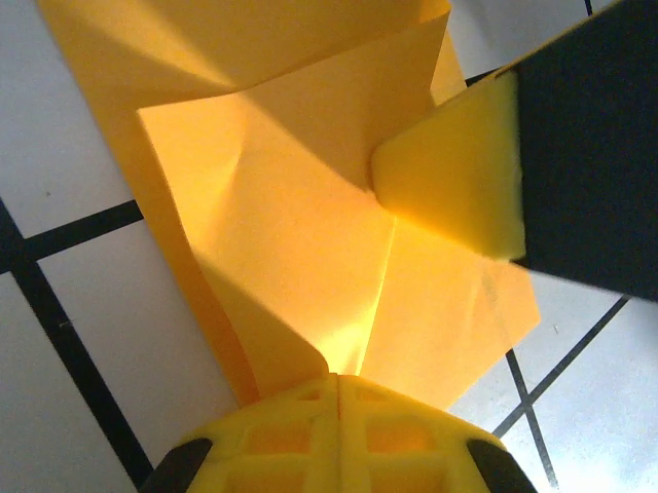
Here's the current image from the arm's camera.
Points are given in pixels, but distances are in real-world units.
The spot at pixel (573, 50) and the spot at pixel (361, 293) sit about 6.2 cm from each other.
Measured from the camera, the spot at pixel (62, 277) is 7.0 cm away.
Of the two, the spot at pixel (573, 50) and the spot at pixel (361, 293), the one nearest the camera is the spot at pixel (573, 50).
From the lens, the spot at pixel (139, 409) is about 7.6 cm away.
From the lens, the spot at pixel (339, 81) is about 9.6 cm away.
